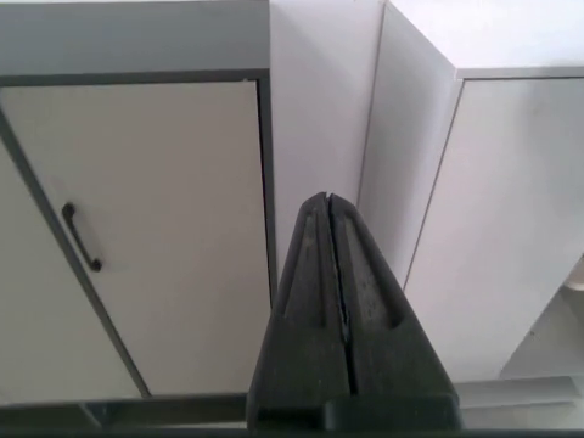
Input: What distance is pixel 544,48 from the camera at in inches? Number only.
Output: 15.7
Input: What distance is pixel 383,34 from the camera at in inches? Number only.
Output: 24.7
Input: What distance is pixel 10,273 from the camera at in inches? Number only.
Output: 21.5
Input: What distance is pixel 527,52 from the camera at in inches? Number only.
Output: 15.4
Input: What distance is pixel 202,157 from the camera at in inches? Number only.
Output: 16.6
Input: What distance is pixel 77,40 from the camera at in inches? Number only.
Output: 16.3
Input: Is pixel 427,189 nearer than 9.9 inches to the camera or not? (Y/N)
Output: N.
